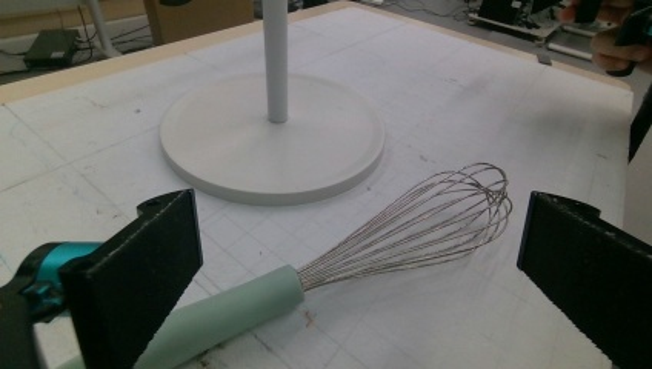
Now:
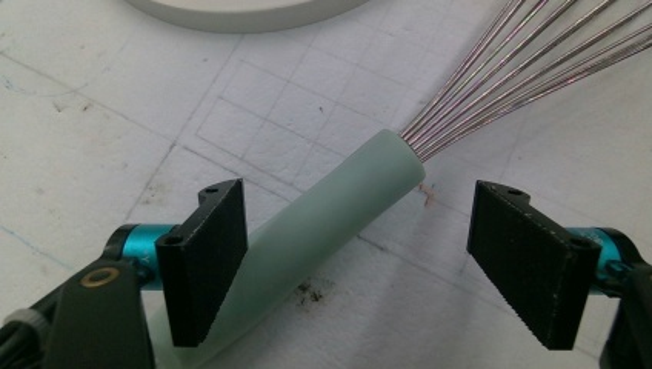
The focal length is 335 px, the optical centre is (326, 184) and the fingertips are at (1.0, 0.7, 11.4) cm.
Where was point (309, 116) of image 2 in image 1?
[252, 255]
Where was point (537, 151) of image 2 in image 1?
[386, 308]
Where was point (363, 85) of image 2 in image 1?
[291, 245]
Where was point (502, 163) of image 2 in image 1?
[363, 311]
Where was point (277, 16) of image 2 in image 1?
[254, 197]
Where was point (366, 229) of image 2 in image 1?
[261, 331]
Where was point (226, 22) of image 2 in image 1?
[224, 192]
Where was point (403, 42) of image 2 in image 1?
[322, 228]
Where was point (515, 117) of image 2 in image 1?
[377, 284]
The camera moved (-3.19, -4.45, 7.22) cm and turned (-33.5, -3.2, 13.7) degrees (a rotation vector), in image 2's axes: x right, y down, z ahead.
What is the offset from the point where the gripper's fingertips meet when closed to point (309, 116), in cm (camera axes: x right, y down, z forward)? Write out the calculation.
Match in image 1: (252, 255)
Lens distortion: small
Corrected for the turn = (252, 255) rotated by (33.5, 3.2, -13.7) degrees = (264, 69)
Shift in y = 69 - 116 = -47 px
Pixels from centre = 69 - 184 = -115 px
Depth = (focal length * move down - pixels from centre * move ahead) / shift = (335 * (-4.45) - (-115) * 7.22) / (-47) = (-1490.75 - (-830.3)) / (-47) = -660.45 / (-47) = 14.1 cm
Right of the camera = (x - centre x) * depth / focal length = (309 - 326) * 14.1 / 335 = -0.7 cm
Down from the camera = (y - centre y) * depth / focal length = (116 - 184) * 14.1 / 335 = -2.9 cm
Offset = (right, down, depth) - fingertips = (-0.7, -2.9, 14.1) - (1.0, 0.7, 11.4) = (-1.7, -3.6, 2.7) cm
Would the fingertips close on that exact spot? no
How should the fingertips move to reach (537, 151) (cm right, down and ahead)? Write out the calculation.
Match in image 1: (386, 308)
Lens distortion: small
Corrected for the turn = (386, 308) rotated by (33.5, 3.2, -13.7) degrees = (408, 88)
Shift in x = 408 - 537 = -129 px
Pixels from centre = 408 - 326 = 82 px
Depth = (focal length * move right - pixels from centre * move ahead) / shift = (335 * (-3.19) - 82 * 7.22) / (-129) = (-1068.65 - 592.04) / (-129) = -1660.69 / (-129) = 12.9 cm
Right of the camera = (x - centre x) * depth / focal length = (537 - 326) * 12.9 / 335 = 8.1 cm
Down from the camera = (y - centre y) * depth / focal length = (151 - 184) * 12.9 / 335 = -1.3 cm
Offset = (right, down, depth) - fingertips = (8.1, -1.3, 12.9) - (1.0, 0.7, 11.4) = (7.1, -2.0, 1.5) cm
Would the fingertips close on that exact spot? no
